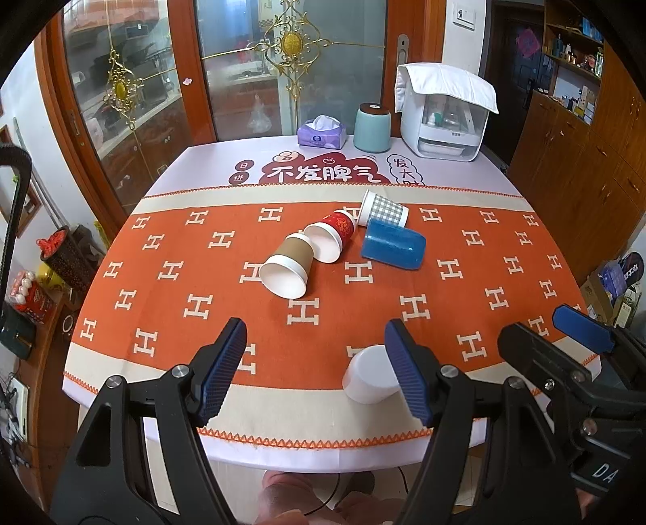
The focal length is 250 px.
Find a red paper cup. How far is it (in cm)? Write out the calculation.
Location: (330, 234)
Edge pixels: (323, 218), (341, 251)
Apparent size = sqrt((341 - 323)^2 + (251 - 218)^2) = 38 px
True size: about 6.3 cm
Distance from the camera = focal length * true size / apparent size = 250 * 6.3 / 38 = 41.4 cm
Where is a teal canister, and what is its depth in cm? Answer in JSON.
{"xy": [371, 124], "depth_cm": 64.0}
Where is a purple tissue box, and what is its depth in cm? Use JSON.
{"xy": [333, 139], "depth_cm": 69.9}
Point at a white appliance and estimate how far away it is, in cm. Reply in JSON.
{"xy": [445, 104], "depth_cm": 57.5}
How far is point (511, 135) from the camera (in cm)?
206.6
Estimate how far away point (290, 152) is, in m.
0.71
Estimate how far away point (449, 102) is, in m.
0.57
